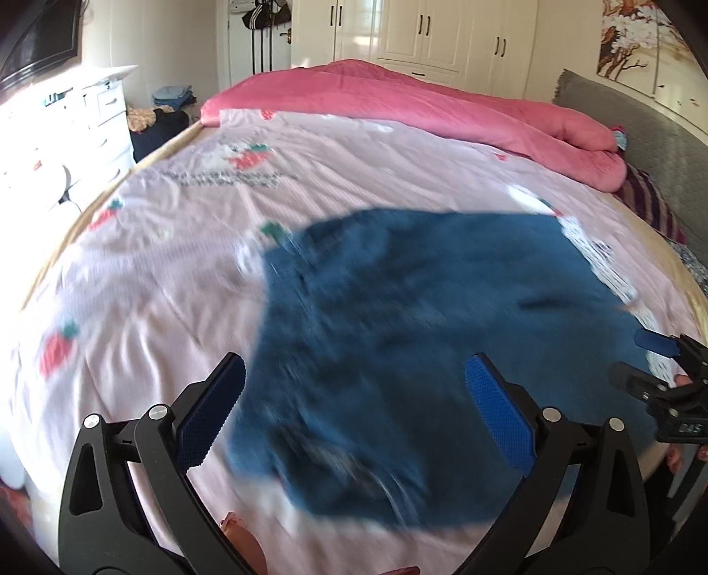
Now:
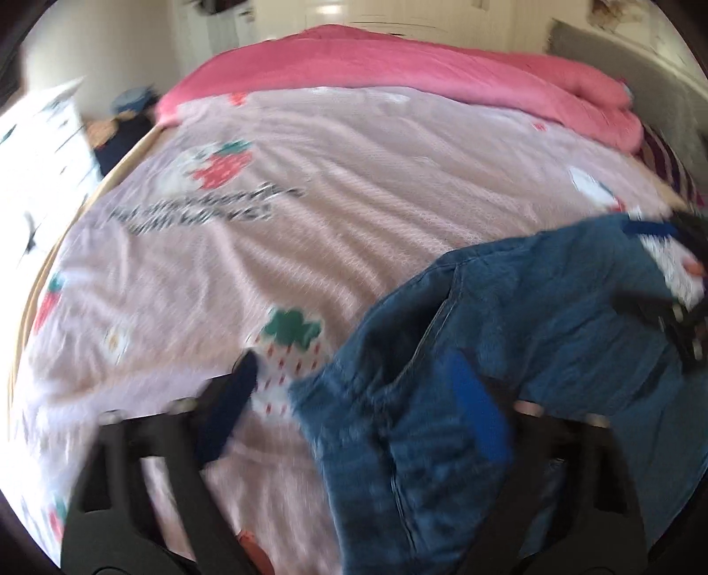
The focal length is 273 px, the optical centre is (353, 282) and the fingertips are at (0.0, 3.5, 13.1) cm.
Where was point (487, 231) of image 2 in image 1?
[407, 205]
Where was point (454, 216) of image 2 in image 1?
[388, 197]
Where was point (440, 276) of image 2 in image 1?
[358, 213]
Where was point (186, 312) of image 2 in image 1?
[215, 222]
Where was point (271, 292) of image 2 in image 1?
[266, 216]
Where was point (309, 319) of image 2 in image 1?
[285, 230]
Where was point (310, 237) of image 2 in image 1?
[296, 198]
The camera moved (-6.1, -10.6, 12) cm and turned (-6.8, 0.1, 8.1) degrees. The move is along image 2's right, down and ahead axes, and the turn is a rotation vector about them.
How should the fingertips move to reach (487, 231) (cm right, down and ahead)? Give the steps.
Same point in image 1: (407, 205)
Lens distortion: too large to triangulate
Depth by eye ≈ 22.0 cm
Right of the camera ≈ 12.0 cm
Down from the camera ≈ -4.6 cm
From the fingertips = (right, down, depth) - fingertips = (12.0, -4.6, 22.0) - (0.0, 3.5, 13.1) = (12.0, -8.1, 8.9) cm
Is that point where the fingertips would close? no
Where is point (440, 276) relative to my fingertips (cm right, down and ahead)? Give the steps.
Same point in image 1: (358, 213)
Lens distortion: small
Without the rotation = (358, 213) rotated by (6.8, -0.1, -8.1) degrees = (345, 177)
Shift in y = 177 - 276 = -99 px
Pixels from centre = 177 - 282 = -105 px
Depth = (focal length * move down - pixels from centre * move ahead) / shift = (273 * (-10.6) - (-105) * 12) / (-99) = (-2893.8 - (-1260)) / (-99) = -1633.8 / (-99) = 16.5 cm
Right of the camera ≈ 5.5 cm
Down from the camera ≈ -0.4 cm
From the fingertips = (right, down, depth) - fingertips = (5.5, -0.4, 16.5) - (0.0, 3.5, 13.1) = (5.5, -3.9, 3.4) cm
Is that point where the fingertips would close? no
